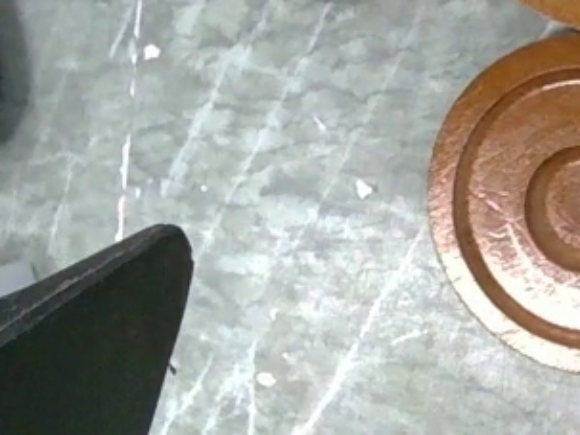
The camera is separated from the surface at (x=245, y=98) by 33.3 centimeters.
The camera is separated from the surface at (x=548, y=25) by 25.6 centimeters.
Measured from the camera, the surface at (x=161, y=110) is 36.0 centimeters away.
The distance between the lens and the surface at (x=368, y=353) is 32.2 centimeters.
The nearer to the camera, of the surface at (x=305, y=41) and the surface at (x=136, y=315), is the surface at (x=136, y=315).
In this image, the depth of the surface at (x=270, y=311) is roughly 34.6 centimeters.
In the real scene, the surface at (x=136, y=315) and the surface at (x=270, y=311) are separated by 21.2 centimeters, point to point.
